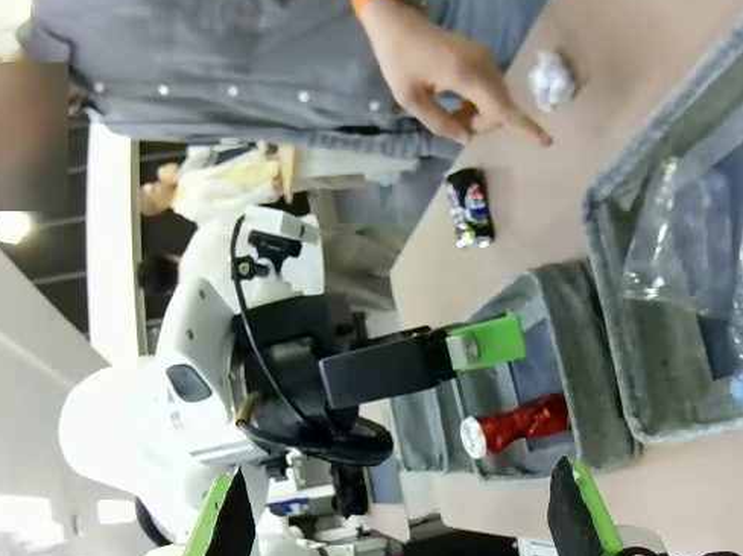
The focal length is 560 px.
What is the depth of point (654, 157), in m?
0.376
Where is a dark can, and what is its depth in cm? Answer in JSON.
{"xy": [465, 184], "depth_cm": 76.6}
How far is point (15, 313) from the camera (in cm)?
293.2
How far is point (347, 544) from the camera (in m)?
2.320
